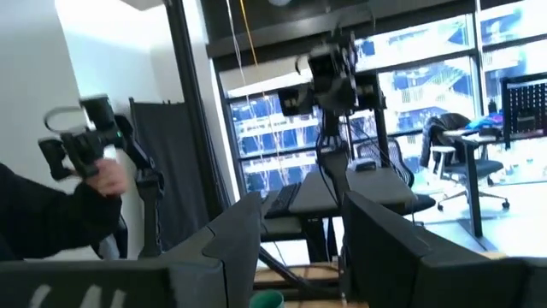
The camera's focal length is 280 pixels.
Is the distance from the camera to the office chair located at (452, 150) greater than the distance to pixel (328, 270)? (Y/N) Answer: Y
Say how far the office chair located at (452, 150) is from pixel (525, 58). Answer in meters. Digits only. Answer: 1.48
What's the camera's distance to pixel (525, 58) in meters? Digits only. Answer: 3.30
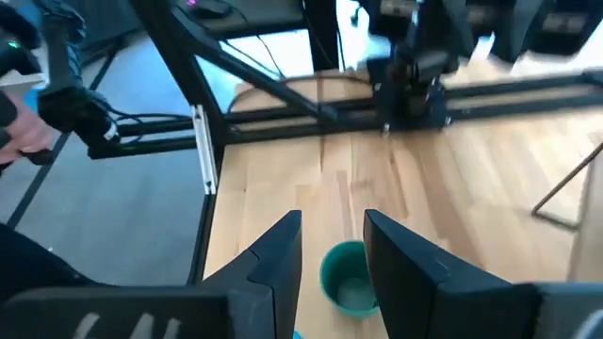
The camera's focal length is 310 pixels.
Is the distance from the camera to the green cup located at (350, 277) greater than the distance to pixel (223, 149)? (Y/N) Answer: N
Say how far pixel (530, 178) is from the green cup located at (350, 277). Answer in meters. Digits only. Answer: 0.33
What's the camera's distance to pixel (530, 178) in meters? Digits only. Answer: 0.48
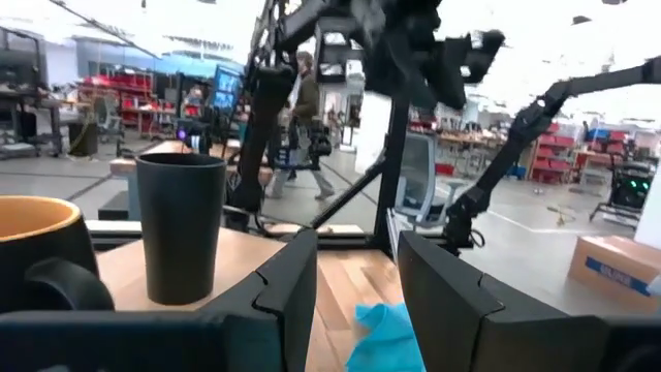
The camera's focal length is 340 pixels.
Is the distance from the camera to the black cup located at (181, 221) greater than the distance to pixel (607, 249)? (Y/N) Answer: N
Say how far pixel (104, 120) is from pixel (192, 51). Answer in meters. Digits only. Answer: 1.75
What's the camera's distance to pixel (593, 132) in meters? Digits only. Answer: 4.98
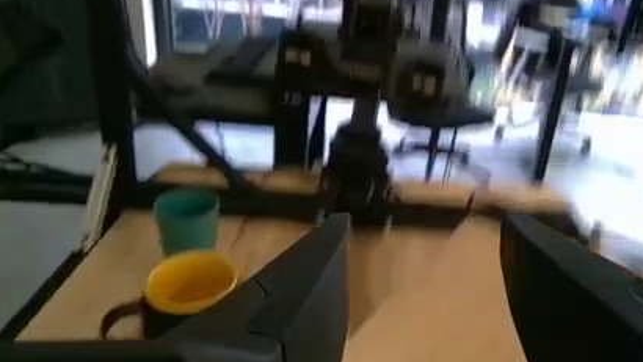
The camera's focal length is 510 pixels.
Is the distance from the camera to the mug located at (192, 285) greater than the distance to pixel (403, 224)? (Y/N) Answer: N
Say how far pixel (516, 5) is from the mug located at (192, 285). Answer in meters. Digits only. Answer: 3.62
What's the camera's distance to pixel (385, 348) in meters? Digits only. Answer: 0.41
